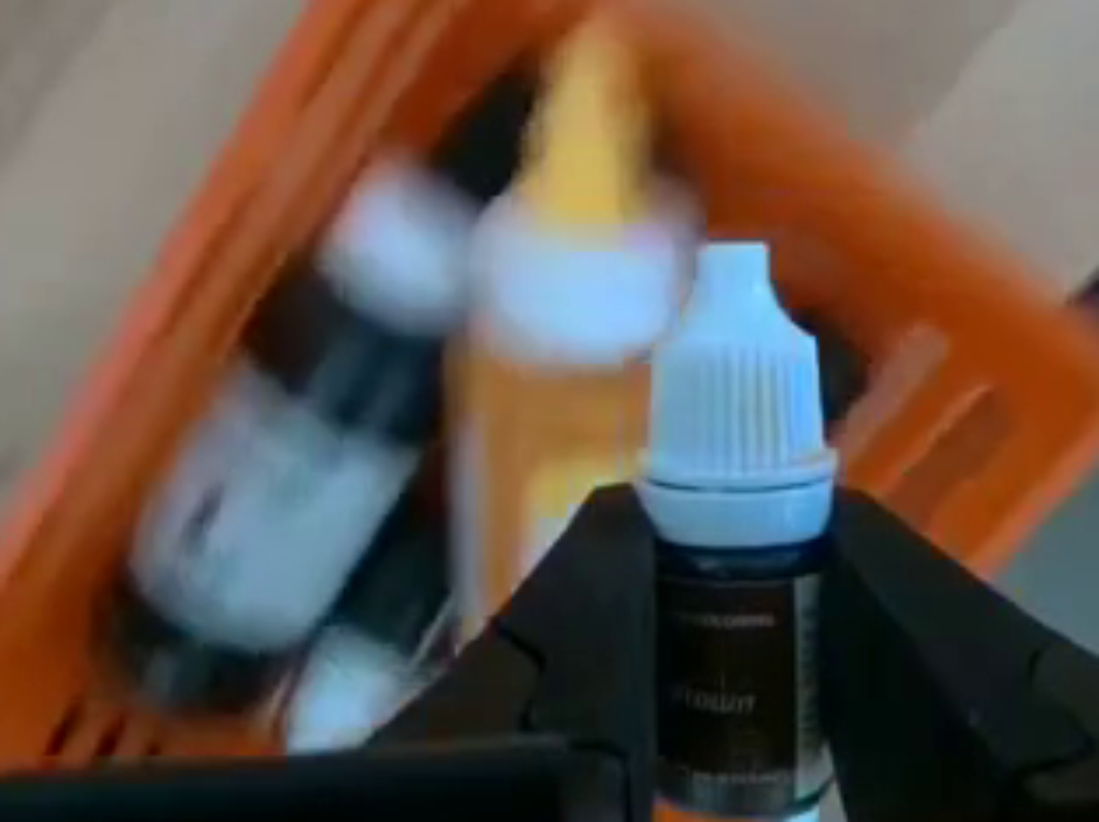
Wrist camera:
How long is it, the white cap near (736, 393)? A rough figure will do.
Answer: about 1 inch
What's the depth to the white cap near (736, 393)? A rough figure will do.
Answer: about 4 inches
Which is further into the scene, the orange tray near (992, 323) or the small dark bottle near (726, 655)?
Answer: the orange tray
